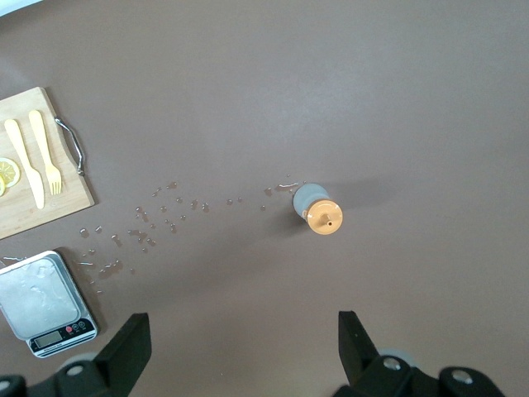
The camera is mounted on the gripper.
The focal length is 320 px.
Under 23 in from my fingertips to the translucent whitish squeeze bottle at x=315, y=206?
yes
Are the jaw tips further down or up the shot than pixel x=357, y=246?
down
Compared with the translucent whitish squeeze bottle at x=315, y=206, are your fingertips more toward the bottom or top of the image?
bottom
